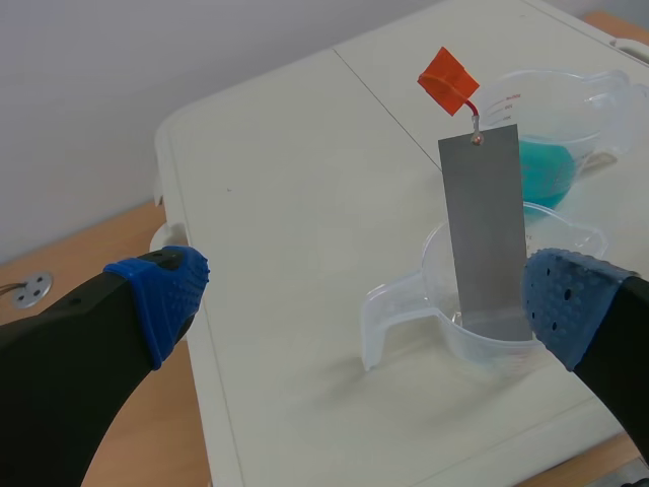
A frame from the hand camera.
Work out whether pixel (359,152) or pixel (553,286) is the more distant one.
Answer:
Pixel (359,152).
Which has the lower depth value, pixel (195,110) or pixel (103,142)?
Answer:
Pixel (195,110).
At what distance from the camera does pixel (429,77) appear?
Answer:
20.3cm.
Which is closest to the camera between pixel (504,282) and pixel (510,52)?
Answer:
Pixel (504,282).
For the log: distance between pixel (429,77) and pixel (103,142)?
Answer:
64.8cm.
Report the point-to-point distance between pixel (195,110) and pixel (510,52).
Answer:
39.6cm.
